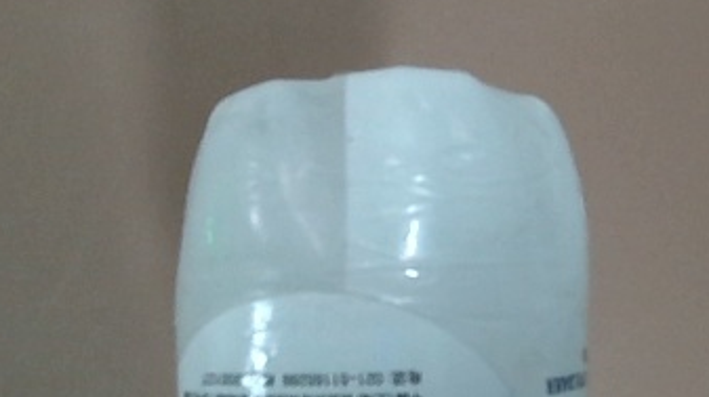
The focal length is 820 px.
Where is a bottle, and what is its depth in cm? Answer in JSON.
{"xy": [383, 269], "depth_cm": 11.2}
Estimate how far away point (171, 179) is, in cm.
30.2
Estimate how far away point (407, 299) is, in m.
0.112
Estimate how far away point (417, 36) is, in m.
0.302
